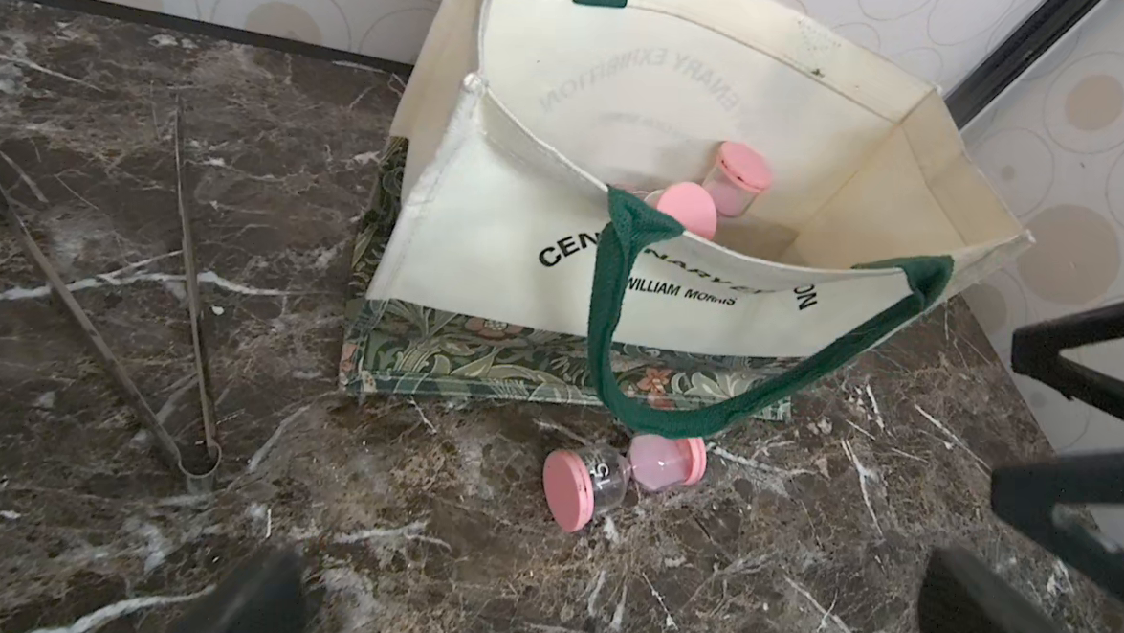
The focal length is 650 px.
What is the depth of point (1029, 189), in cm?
75.9
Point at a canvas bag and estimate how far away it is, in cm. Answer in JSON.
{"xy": [601, 58], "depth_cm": 39.5}
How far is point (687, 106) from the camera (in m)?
0.455
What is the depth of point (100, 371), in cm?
32.8
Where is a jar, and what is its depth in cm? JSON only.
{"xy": [588, 473], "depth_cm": 37.0}
